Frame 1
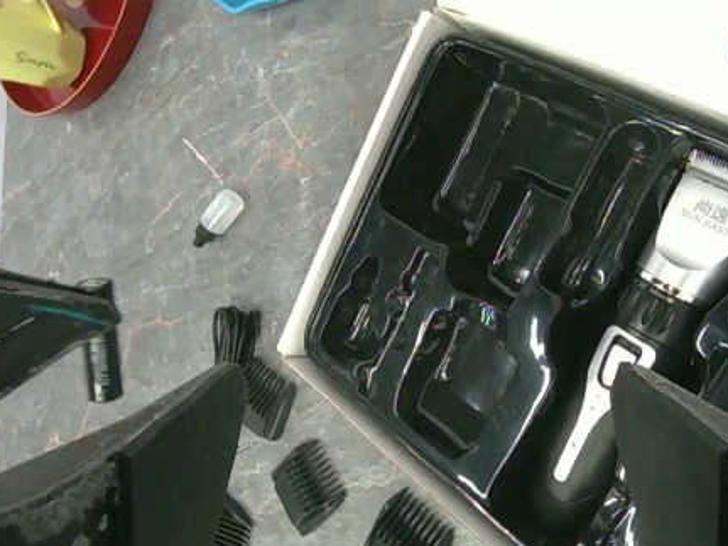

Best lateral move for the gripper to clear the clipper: left.
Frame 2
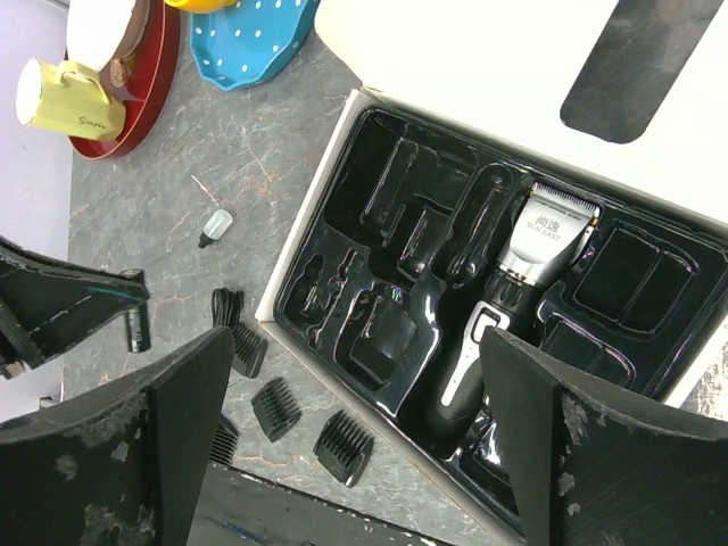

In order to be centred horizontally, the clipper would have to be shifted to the left.
